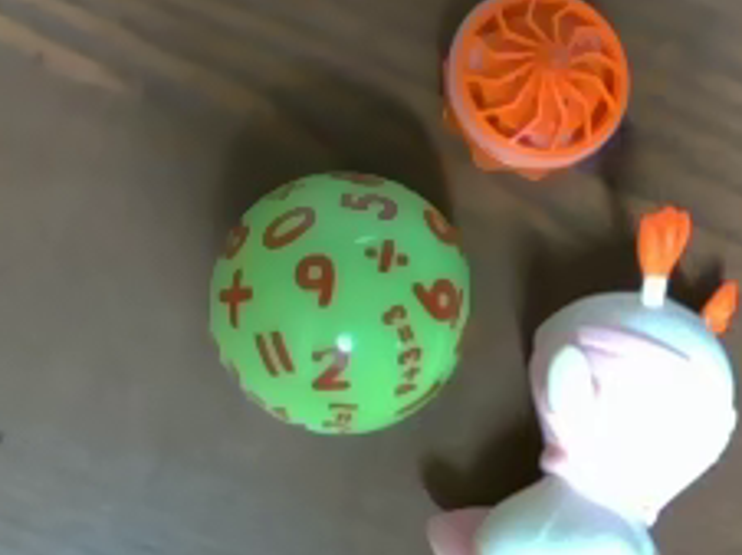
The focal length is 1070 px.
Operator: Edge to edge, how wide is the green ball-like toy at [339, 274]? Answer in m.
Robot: 0.061 m
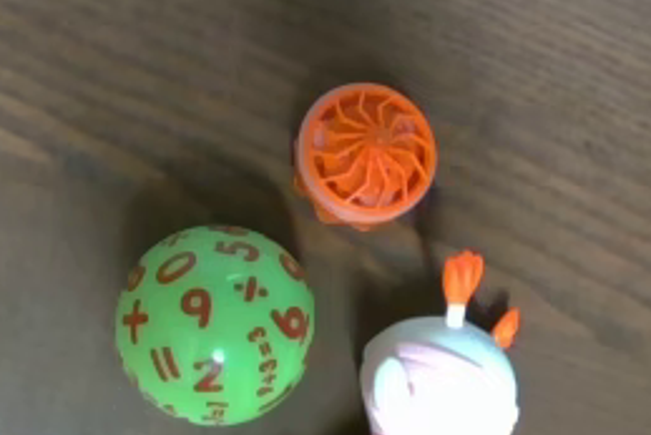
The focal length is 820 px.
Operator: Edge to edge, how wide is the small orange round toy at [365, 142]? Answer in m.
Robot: 0.052 m
